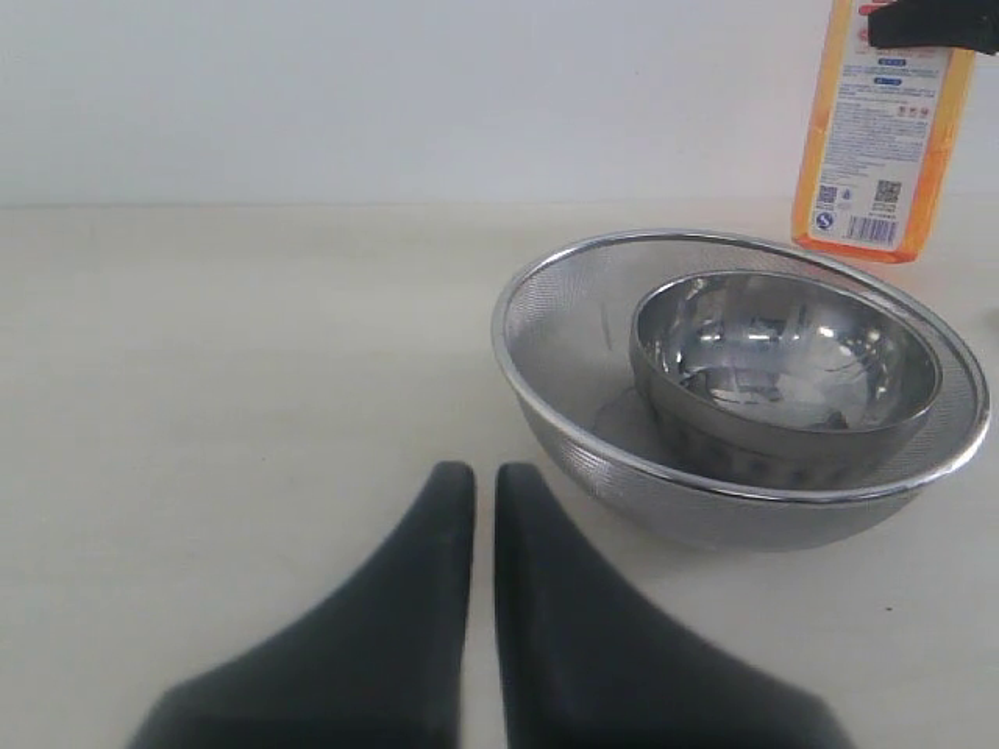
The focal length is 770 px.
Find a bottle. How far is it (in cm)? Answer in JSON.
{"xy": [890, 105], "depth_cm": 41.6}
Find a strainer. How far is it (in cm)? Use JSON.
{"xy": [564, 312], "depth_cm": 43.2}
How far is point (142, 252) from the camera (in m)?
0.576
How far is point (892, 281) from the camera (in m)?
0.579
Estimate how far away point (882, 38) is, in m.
0.395
